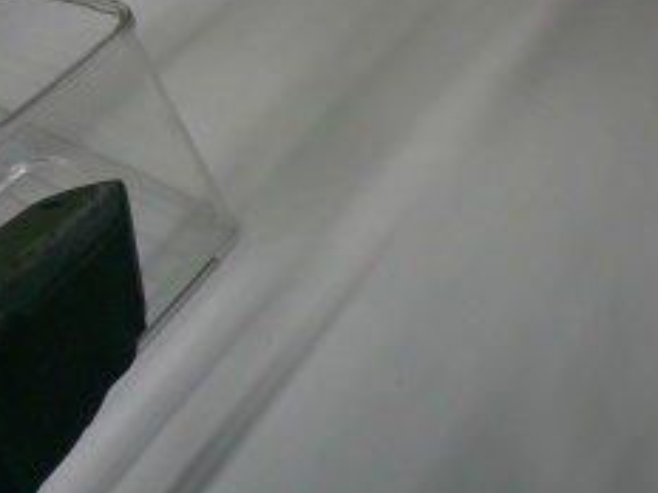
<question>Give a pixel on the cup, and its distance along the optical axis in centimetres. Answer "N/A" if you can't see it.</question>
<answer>N/A</answer>
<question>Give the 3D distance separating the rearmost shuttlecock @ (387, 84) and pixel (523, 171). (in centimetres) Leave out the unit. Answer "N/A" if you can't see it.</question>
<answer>N/A</answer>
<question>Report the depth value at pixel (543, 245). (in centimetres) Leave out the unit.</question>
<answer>16.8</answer>
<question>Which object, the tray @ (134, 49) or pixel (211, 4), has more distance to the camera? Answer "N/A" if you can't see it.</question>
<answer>pixel (211, 4)</answer>
